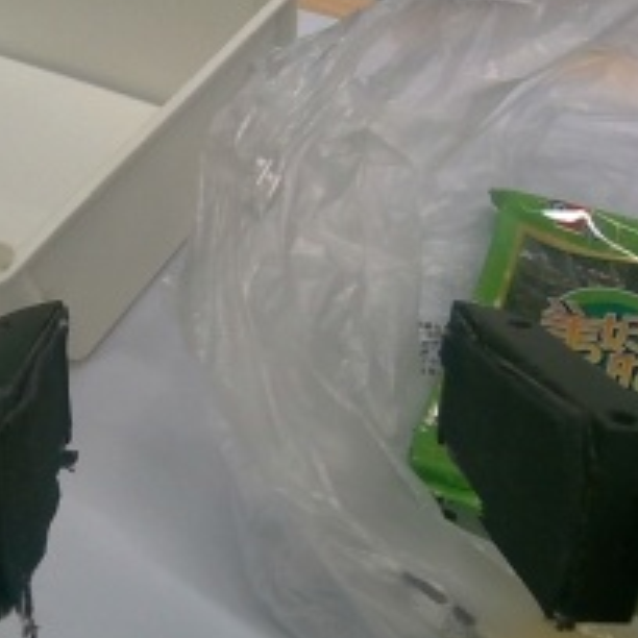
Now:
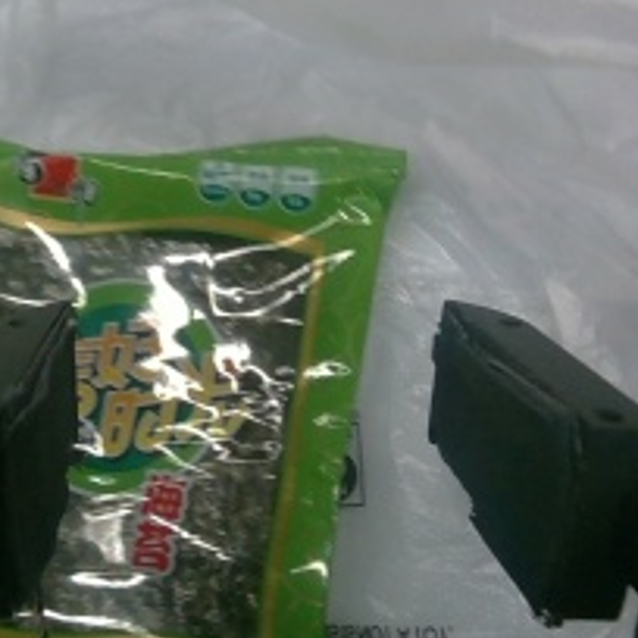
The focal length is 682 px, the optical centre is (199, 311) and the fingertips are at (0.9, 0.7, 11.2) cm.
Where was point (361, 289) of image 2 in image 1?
out of view
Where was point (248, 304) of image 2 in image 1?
out of view
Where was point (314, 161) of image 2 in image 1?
out of view
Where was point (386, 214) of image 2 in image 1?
out of view
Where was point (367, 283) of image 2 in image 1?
out of view
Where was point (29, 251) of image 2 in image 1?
[553, 260]
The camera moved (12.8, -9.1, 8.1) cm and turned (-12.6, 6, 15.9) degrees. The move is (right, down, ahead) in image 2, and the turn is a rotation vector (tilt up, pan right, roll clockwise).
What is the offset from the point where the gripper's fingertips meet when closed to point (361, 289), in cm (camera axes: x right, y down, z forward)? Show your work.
In image 1: out of view, so can't triangulate
Depth by eye ~ 15.5 cm
Right of the camera = (x - centre x) * depth / focal length = (361 - 199) * 15.5 / 682 = 3.7 cm
Down from the camera = (y - centre y) * depth / focal length = (289 - 311) * 15.5 / 682 = -0.5 cm
Offset = (right, down, depth) - fingertips = (3.7, -0.5, 15.5) - (0.9, 0.7, 11.2) = (2.8, -1.2, 4.3) cm
If I closed now, would that point be between the fingertips? no
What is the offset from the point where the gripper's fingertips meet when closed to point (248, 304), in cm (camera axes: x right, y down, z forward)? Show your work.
In image 1: out of view, so can't triangulate
Depth by eye ~ 15.8 cm
Right of the camera = (x - centre x) * depth / focal length = (248 - 199) * 15.8 / 682 = 1.1 cm
Down from the camera = (y - centre y) * depth / focal length = (304 - 311) * 15.8 / 682 = -0.2 cm
Offset = (right, down, depth) - fingertips = (1.1, -0.2, 15.8) - (0.9, 0.7, 11.2) = (0.2, -0.9, 4.6) cm
If I closed now, would that point be between the fingertips? no
